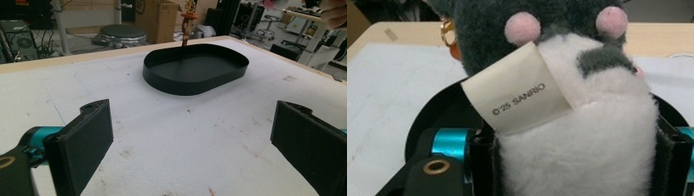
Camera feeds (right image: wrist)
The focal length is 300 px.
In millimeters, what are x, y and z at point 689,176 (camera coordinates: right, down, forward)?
(47, 22, 79)

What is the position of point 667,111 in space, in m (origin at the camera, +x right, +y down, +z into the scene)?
(0.132, 0.012, 0.258)

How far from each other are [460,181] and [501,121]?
0.067 ft

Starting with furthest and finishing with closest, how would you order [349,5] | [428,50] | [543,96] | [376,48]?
[349,5], [376,48], [428,50], [543,96]

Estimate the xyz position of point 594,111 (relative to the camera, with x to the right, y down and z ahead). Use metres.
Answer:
(0.019, 0.003, 0.076)

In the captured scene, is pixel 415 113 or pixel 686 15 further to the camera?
pixel 686 15

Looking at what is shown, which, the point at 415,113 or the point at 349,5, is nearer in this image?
the point at 415,113

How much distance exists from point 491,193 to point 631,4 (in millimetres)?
1522

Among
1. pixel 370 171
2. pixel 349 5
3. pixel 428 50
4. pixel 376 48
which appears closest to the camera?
pixel 370 171

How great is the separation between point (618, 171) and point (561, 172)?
0.015m

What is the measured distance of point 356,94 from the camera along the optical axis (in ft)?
1.618

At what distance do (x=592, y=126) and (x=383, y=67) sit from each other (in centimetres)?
51.3

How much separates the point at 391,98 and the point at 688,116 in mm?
396

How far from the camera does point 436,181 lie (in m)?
0.065

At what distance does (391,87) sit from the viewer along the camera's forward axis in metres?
0.472

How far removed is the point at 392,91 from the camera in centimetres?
46.3

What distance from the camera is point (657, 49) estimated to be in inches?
14.08

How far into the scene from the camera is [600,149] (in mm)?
76

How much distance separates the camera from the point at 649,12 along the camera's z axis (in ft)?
4.394

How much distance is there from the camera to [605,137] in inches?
2.98

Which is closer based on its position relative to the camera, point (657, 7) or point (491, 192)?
point (491, 192)

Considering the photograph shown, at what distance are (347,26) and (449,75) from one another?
1.603 metres

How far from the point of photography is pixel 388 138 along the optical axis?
39.8 centimetres
